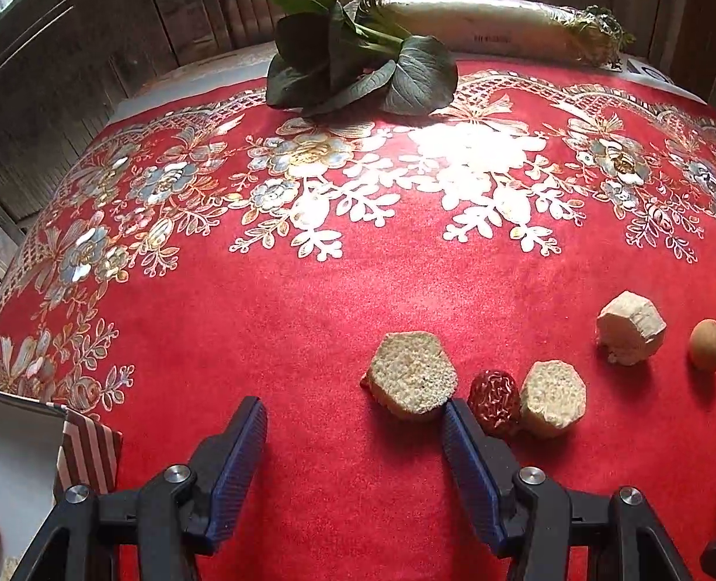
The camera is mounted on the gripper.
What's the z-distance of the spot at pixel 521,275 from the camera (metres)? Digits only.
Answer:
0.15
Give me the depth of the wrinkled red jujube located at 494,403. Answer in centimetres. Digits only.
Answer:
11
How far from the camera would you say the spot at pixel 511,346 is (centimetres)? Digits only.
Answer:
13
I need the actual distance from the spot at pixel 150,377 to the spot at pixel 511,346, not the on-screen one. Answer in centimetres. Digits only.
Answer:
16
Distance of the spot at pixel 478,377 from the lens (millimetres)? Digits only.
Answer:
119
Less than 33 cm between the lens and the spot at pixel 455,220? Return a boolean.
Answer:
True
